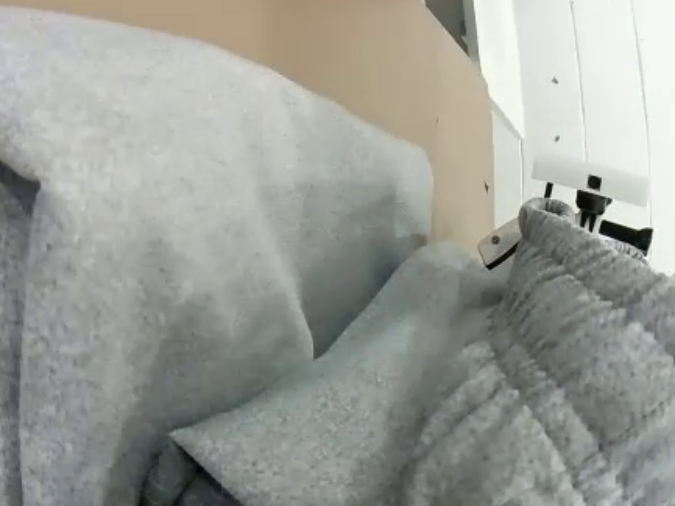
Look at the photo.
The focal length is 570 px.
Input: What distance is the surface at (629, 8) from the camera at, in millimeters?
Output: 1366mm
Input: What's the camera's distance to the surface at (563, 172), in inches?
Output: 12.8in
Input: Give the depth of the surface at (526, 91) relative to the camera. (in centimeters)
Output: 150.4cm
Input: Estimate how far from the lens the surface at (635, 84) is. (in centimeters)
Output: 139.3cm
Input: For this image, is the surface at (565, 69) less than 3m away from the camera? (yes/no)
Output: yes
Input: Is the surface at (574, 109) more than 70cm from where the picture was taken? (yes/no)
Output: yes
